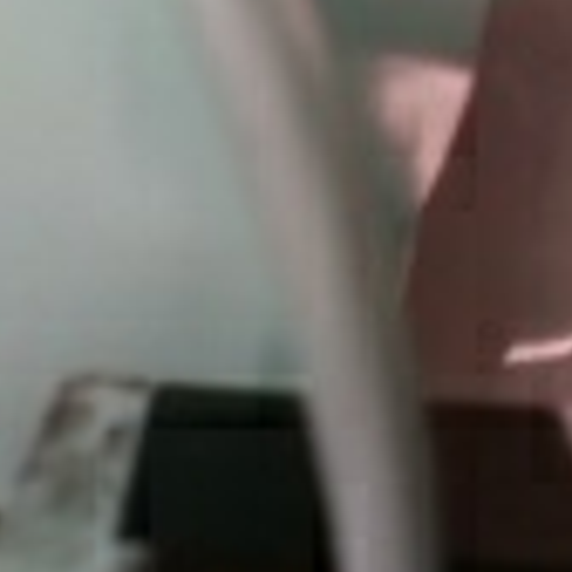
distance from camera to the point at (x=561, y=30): 11.8cm
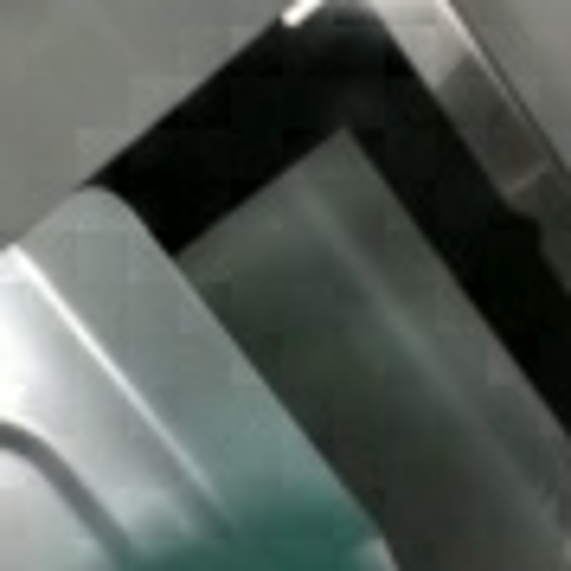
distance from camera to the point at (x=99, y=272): 19.0cm
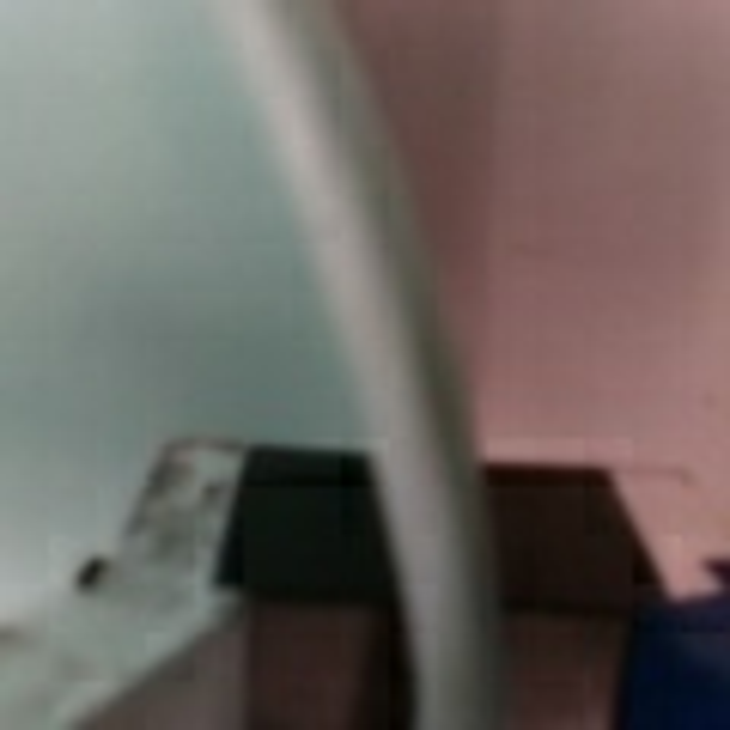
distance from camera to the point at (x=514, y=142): 21.6cm
